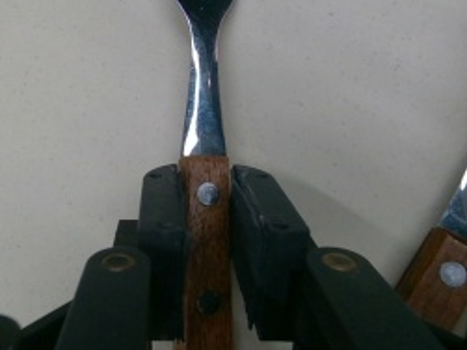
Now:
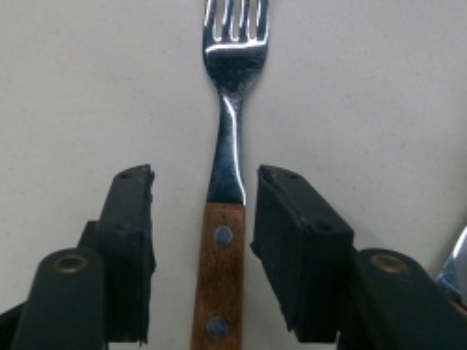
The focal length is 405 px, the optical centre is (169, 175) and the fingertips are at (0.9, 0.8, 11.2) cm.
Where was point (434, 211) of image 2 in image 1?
[438, 139]
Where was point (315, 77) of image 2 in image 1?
out of view
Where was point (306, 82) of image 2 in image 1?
[283, 1]
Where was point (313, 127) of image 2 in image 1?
[294, 55]
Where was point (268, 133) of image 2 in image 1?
[243, 68]
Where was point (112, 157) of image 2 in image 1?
[82, 108]
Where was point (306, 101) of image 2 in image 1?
[284, 24]
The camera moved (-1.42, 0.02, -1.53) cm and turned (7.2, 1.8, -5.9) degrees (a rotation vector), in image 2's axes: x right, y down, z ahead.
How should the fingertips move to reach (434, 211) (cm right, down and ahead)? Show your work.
In image 1: (438, 139)
Lens distortion: small
Corrected for the turn = (438, 139) rotated by (-7.2, -1.8, 5.9) degrees = (420, 217)
Shift in x = 420 − 434 = -14 px
Pixels from centre = 420 − 169 = 251 px
Depth = (focal length × move right − pixels from centre × move ahead) ÷ shift = (405 × (-1.42) − 251 × (-1.53)) ÷ (-14) = (-575.1 − (-384.03)) ÷ (-14) = -191.07 ÷ (-14) = 13.6 cm
Right of the camera = (x − centre x) × depth ÷ focal length = (434 − 169) × 13.6 ÷ 405 = 8.9 cm
Down from the camera = (y − centre y) × depth ÷ focal length = (211 − 175) × 13.6 ÷ 405 = 1.2 cm
Offset = (right, down, depth) − fingertips = (8.9, 1.2, 13.6) − (0.9, 0.8, 11.2) = (8.0, 0.4, 2.4) cm
Is that point where the fingertips would close? no
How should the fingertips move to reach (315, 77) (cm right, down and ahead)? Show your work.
In image 1: out of view, so can't triangulate
Estimated depth ≈ 14.4 cm
Right of the camera = (x − centre x) × depth ÷ focal length = (315 − 169) × 14.4 ÷ 405 = 5.2 cm
Down from the camera = (y − centre y) × depth ÷ focal length = (77 − 175) × 14.4 ÷ 405 = -3.5 cm
Offset = (right, down, depth) − fingertips = (5.2, -3.5, 14.4) − (0.9, 0.8, 11.2) = (4.3, -4.3, 3.2) cm
Is that point where the fingertips would close? no
